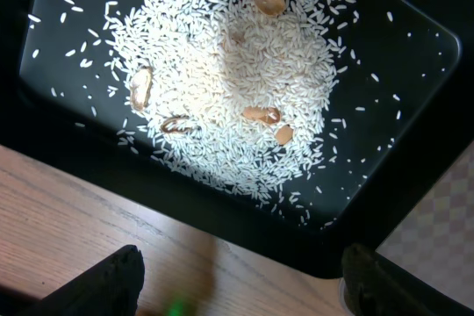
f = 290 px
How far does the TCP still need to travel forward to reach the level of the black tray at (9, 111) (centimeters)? 10 centimeters
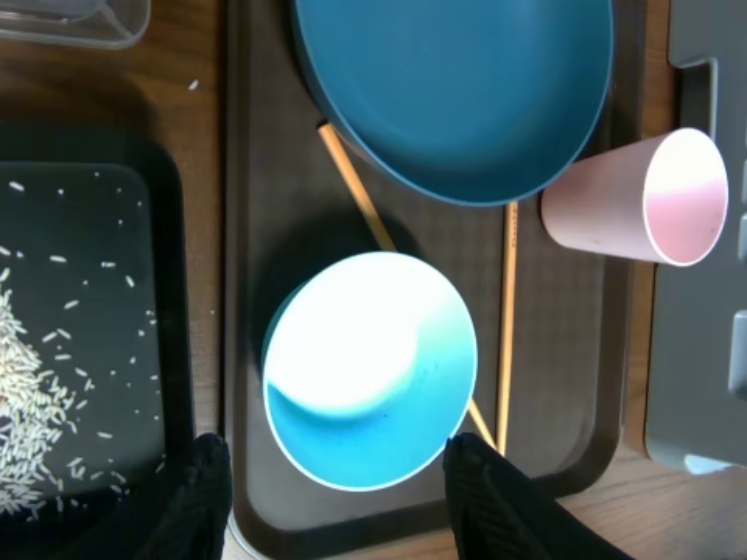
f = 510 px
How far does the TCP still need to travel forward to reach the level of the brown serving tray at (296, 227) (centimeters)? 19 centimeters
